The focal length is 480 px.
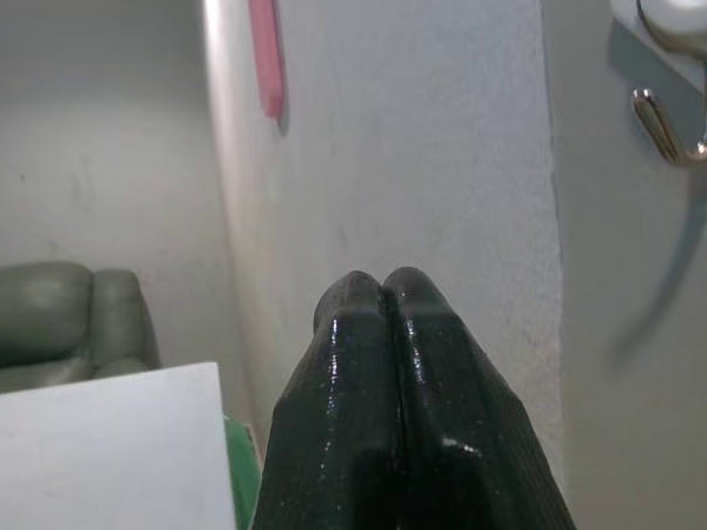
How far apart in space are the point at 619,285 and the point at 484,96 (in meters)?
0.08

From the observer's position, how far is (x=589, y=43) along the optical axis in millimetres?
124

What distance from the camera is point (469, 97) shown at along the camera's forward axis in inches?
7.14

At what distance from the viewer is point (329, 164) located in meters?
0.40

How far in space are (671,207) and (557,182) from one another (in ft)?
0.12

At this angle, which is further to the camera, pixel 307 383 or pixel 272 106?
pixel 272 106

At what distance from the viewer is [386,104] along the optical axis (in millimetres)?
260

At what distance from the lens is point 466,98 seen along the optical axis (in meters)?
0.18

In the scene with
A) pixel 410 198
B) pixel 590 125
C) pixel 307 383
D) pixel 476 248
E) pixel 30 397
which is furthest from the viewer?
pixel 30 397

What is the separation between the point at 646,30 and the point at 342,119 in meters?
0.26

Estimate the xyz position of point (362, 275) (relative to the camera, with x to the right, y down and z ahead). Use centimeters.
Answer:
(0.2, 0.2, 9.1)

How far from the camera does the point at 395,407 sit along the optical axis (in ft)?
0.20

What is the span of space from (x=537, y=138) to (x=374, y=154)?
0.496 feet

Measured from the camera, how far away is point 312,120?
1.410 ft

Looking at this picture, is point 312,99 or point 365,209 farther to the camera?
point 312,99

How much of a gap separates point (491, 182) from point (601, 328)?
0.07 meters

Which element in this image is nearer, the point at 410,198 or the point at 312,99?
the point at 410,198

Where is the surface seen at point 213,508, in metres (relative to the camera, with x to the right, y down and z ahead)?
(-0.137, 0.237, 0.464)

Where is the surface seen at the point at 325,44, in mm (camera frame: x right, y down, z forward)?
(-21, -166, 356)

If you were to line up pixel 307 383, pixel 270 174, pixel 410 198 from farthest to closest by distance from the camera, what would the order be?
pixel 270 174, pixel 410 198, pixel 307 383

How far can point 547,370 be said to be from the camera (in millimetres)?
158

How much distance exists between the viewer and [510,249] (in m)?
0.17

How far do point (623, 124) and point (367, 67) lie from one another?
0.19 m
